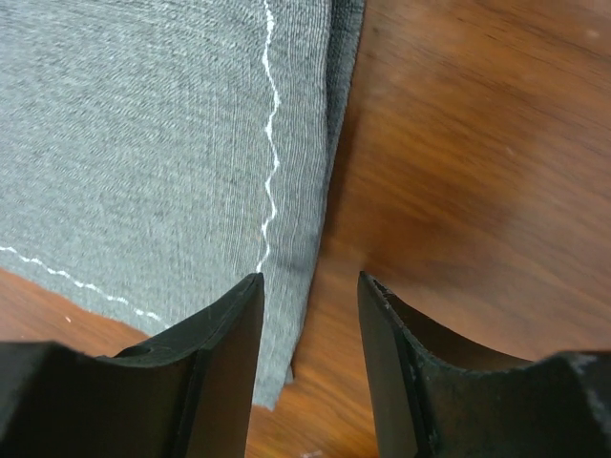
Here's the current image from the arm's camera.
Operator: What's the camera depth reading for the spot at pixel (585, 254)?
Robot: Around 11.6 cm.
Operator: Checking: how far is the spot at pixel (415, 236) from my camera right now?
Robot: The depth is 13.4 cm.
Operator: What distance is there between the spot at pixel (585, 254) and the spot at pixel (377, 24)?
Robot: Close to 9.4 cm.
